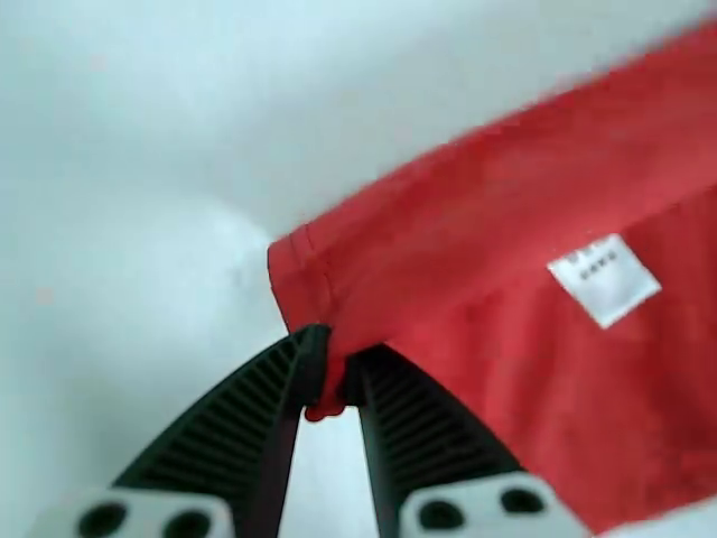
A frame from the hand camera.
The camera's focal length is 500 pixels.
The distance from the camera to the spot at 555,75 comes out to 18 centimetres.
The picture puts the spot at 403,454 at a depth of 9 centimetres.
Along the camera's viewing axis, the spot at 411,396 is 11 centimetres out.
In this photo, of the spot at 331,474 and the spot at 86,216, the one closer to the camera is the spot at 86,216.
